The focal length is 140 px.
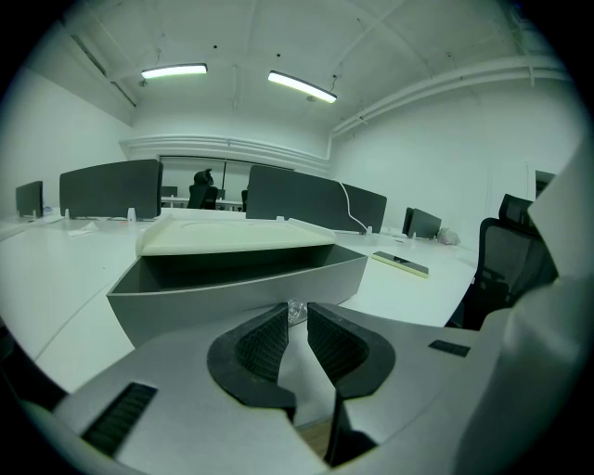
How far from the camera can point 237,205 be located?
2873mm

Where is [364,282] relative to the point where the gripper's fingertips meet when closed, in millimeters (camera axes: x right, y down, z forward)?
(113, 31, 127)

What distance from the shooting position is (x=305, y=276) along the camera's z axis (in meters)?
0.116

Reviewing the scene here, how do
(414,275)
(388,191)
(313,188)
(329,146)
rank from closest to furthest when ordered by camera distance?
1. (414,275)
2. (313,188)
3. (388,191)
4. (329,146)

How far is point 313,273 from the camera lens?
118 millimetres

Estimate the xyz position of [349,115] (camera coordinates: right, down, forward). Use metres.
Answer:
(1.219, -2.868, 2.615)

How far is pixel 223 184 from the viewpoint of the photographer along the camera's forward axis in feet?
10.170

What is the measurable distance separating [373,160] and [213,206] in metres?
3.152

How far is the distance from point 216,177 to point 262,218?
3312 mm

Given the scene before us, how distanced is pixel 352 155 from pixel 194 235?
3495 mm

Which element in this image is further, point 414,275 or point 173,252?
point 414,275

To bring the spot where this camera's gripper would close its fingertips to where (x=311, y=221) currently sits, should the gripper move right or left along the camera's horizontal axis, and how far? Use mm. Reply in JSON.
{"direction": "right", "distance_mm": 55}

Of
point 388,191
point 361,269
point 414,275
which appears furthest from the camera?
point 388,191

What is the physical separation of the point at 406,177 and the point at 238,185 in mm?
3507

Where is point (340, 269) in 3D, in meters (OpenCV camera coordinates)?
(0.041, 0.032, 0.132)

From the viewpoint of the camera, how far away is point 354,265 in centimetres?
14.1

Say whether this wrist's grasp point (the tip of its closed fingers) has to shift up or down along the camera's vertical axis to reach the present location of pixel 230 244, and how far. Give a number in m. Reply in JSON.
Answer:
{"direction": "up", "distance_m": 0.046}

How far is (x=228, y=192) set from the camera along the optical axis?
3.222 meters

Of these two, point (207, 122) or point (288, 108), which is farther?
point (288, 108)

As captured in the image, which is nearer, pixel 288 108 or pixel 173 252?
pixel 173 252

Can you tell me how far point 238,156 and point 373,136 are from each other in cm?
297.9

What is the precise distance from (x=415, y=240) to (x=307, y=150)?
11.121ft

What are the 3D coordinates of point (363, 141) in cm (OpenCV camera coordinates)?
(137.9, -200.5, 248.3)

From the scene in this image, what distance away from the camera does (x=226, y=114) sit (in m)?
2.380

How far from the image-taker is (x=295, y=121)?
2.968 metres

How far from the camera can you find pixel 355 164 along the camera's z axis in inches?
106.81

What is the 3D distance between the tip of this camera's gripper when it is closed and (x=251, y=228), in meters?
0.144
